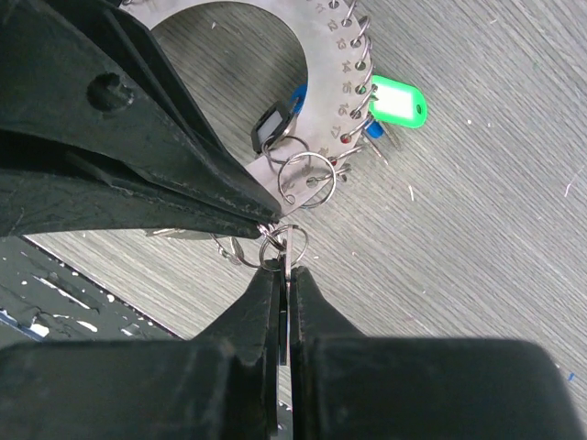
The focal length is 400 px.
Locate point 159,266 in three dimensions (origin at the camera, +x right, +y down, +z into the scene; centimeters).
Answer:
(-8.6, 3.0, 25.3)

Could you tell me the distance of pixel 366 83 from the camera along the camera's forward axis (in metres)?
0.155

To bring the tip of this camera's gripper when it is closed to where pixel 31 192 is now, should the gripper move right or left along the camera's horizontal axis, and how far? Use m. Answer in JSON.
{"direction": "left", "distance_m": 0.048}

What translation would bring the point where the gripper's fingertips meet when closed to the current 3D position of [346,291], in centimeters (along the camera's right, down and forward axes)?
(3.8, 2.8, 11.3)

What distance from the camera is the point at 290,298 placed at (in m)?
0.107

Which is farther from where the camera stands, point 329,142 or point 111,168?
point 329,142

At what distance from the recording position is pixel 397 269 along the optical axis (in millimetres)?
256

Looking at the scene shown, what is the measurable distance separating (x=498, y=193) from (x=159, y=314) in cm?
23.0

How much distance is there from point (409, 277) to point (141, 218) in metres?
0.197

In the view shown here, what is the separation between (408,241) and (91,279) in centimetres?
20.5

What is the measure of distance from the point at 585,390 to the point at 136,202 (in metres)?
0.351

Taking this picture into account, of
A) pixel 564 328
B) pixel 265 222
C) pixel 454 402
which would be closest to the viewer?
pixel 454 402

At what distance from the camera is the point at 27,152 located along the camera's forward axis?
0.074m

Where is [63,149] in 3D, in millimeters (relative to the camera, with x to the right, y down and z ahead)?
(-48, -15, 83)

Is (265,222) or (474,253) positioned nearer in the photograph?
(265,222)

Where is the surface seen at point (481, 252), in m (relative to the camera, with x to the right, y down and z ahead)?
(0.121, 0.021, 0.252)

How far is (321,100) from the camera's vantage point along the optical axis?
159 millimetres

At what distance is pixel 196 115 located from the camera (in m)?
0.134

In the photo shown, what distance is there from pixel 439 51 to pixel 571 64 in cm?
7.3

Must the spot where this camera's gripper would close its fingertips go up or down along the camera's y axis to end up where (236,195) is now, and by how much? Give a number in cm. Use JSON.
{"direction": "up", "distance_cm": 2.7}

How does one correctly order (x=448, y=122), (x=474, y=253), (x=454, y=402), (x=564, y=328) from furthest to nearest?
(x=564, y=328)
(x=474, y=253)
(x=448, y=122)
(x=454, y=402)

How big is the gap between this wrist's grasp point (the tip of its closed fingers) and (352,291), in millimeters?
123

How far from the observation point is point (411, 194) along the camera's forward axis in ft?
0.781

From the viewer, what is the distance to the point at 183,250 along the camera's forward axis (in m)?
0.250

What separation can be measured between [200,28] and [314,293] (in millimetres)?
162

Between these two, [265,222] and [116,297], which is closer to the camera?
[265,222]

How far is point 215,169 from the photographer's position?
4.27 inches
